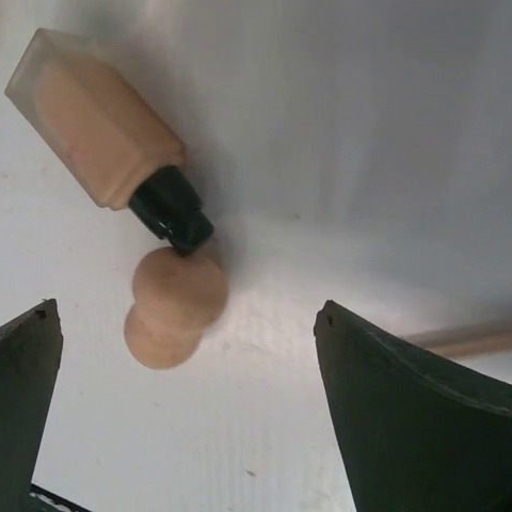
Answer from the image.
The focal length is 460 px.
(1) Reading the photo left to right like a line of English text, do you come to the peach sponge near (175, 305) after or before the photo's centre?
Solution: Before
(2) If you covered the half of the photo that does show the beige foundation bottle near (95, 133), which half would stay visible, left or right?
Solution: Right
(3) Would the NumPy slice img[:, img.shape[1] // 2:] include the beige foundation bottle near (95, 133)?
Solution: No
(4) If only the left half of the picture were blacked out, would the peach sponge near (175, 305) be mostly blacked out too?
Solution: Yes
